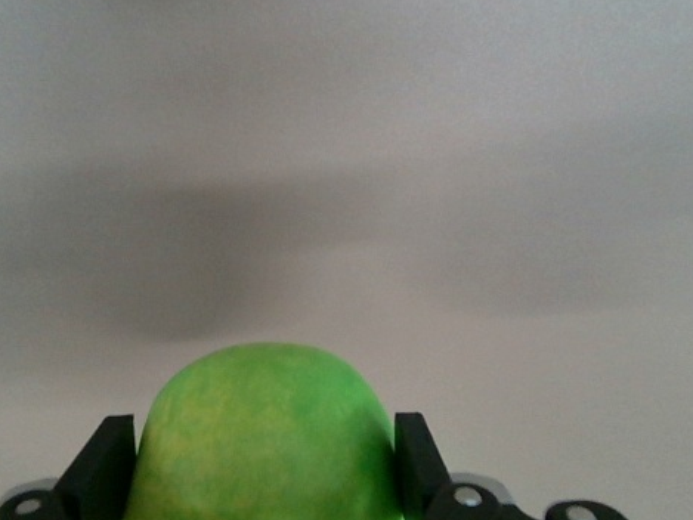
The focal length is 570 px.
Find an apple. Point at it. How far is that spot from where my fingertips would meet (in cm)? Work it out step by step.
Where the fingertips would meet: at (264, 433), depth: about 16.4 cm
Apple: at (263, 473), depth: about 12.3 cm
Forward = object depth - fingertip depth = 12.3 - 16.4 = -4.1 cm
Right of the fingertips: about 0.3 cm
Down from the fingertips: about -0.6 cm
Total distance = sqrt(forward^2 + right^2 + down^2) = sqrt((-4.1)^2 + 0.3^2 + (-0.6)^2) = 4.2 cm
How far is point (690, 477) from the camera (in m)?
0.377
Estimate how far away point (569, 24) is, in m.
0.226
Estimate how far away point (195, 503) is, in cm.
12.2
